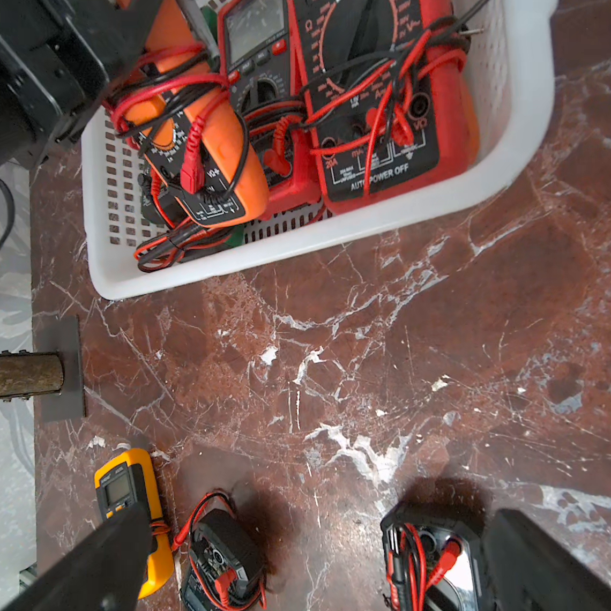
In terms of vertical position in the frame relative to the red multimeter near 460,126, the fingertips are further down.
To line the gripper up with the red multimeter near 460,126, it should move 7.2 cm right and 8.7 cm up.
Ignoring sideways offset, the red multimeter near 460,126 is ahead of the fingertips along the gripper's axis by 14.2 cm.
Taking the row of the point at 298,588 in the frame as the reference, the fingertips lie above it.
